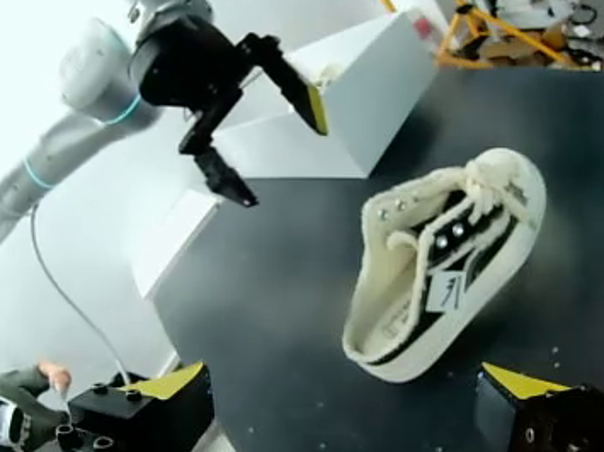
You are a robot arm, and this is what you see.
<question>Determine whether the shoe at x=451, y=233 is wider than 0.06 m.
A: Yes
B: No</question>
<answer>A</answer>
<question>The shoe at x=451, y=233 — depth?
A: 0.177 m
B: 0.267 m
C: 0.402 m</question>
<answer>B</answer>
<question>depth of the white label
A: 0.517 m
B: 0.277 m</question>
<answer>B</answer>
